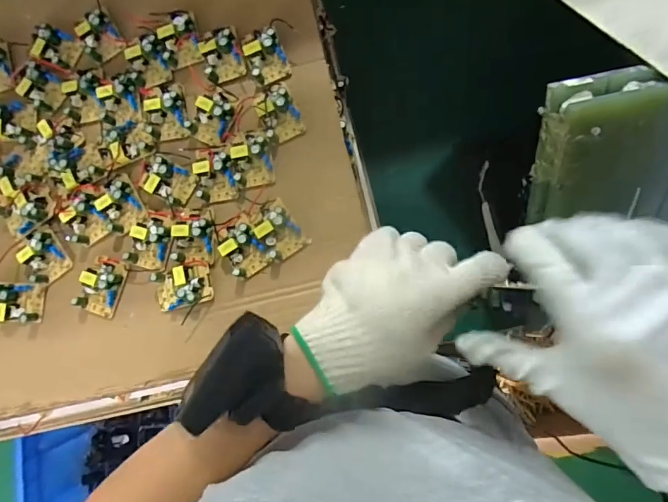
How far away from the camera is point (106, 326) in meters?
0.401

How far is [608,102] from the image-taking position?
275 millimetres

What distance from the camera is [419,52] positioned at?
48.0cm

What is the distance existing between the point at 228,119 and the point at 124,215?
0.429ft

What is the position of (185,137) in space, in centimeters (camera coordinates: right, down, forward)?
(-14.1, -10.7, 40.6)

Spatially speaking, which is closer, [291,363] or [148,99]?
[291,363]

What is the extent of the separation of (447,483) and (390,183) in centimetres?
34.0

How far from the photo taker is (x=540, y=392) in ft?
0.780

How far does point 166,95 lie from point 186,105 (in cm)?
1.9

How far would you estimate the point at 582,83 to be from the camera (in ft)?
0.921

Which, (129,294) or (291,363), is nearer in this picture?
(291,363)

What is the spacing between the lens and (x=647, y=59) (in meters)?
0.277

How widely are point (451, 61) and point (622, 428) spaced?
0.405m

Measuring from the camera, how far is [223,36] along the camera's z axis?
391 mm

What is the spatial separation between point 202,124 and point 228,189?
68 millimetres

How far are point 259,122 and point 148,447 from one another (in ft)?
0.902

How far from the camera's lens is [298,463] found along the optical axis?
22.6cm

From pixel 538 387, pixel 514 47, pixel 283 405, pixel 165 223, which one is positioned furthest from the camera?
pixel 514 47

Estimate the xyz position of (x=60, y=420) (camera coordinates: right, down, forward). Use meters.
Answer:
(-0.300, 0.185, 0.471)

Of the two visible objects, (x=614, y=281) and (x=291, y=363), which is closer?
(x=614, y=281)

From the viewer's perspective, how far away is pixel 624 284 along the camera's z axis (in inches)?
7.92

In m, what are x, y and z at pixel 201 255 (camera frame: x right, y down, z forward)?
(-0.120, 0.004, 0.388)

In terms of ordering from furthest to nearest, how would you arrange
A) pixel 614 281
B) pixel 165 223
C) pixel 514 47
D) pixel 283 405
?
1. pixel 514 47
2. pixel 165 223
3. pixel 283 405
4. pixel 614 281
